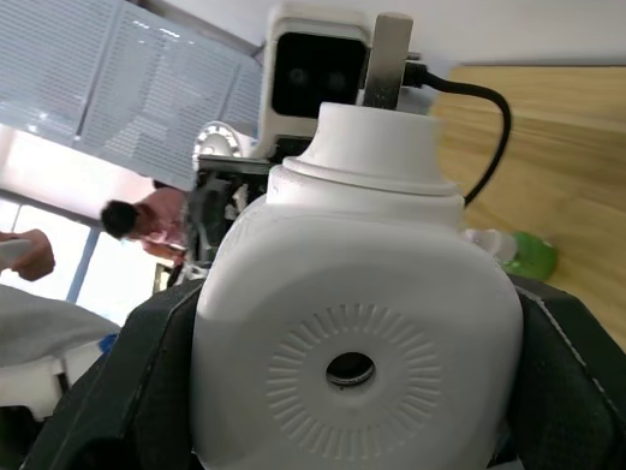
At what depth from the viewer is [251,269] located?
0.242 ft

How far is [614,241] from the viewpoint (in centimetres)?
34.1

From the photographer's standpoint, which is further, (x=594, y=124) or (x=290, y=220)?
(x=594, y=124)

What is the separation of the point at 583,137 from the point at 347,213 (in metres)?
0.39

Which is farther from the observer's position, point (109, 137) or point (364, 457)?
point (109, 137)

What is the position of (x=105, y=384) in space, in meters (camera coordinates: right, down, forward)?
(-0.028, 0.020, 0.062)

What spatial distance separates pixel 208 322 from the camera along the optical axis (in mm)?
75

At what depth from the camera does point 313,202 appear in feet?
0.27

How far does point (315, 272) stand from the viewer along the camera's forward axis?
0.07 metres

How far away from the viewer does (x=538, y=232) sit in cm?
40.2

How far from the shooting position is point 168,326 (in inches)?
2.96

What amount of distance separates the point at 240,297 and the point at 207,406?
0.02m

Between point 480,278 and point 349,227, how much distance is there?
0.02m

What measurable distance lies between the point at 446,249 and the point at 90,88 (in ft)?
4.33

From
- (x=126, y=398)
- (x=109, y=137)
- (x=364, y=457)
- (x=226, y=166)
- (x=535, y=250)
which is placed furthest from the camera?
(x=109, y=137)

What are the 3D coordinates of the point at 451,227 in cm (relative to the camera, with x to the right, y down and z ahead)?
(2.3, -0.1, 8.0)

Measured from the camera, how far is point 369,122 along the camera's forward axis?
0.08 metres

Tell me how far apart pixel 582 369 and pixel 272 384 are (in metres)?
0.05

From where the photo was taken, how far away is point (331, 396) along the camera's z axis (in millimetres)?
80

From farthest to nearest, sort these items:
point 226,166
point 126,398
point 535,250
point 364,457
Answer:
point 535,250 > point 226,166 > point 364,457 > point 126,398

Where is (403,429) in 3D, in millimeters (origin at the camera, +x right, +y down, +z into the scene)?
(16, 34, 82)

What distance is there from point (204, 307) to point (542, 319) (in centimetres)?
5.4

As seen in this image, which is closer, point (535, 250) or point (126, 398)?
point (126, 398)
